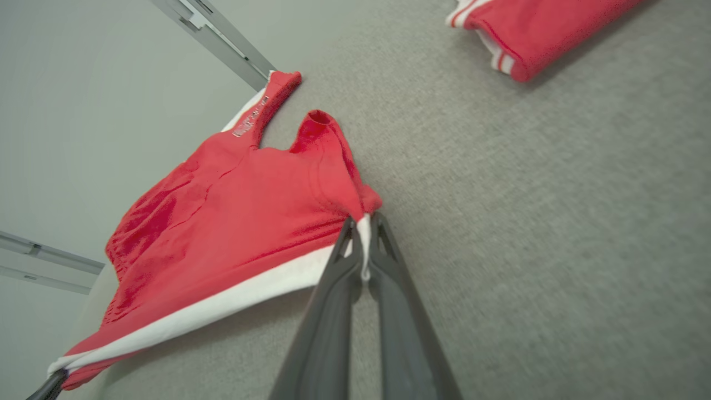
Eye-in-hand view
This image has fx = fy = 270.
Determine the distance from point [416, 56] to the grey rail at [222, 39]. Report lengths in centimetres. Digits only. 58.2
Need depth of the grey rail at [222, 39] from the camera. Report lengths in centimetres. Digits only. 59.1
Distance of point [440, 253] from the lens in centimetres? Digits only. 11.6
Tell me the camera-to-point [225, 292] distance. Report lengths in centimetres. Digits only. 15.9
